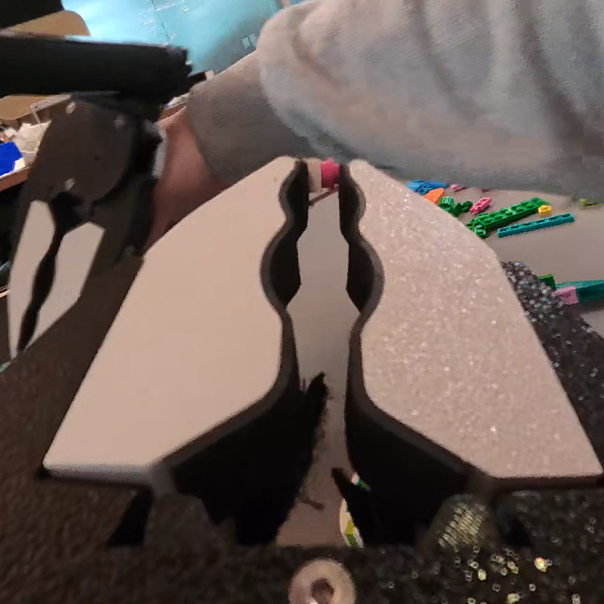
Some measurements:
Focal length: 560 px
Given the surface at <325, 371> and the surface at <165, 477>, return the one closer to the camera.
the surface at <165, 477>
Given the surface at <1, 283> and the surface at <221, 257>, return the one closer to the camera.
the surface at <221, 257>
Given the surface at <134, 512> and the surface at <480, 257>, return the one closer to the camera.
the surface at <134, 512>
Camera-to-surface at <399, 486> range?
7.7 centimeters
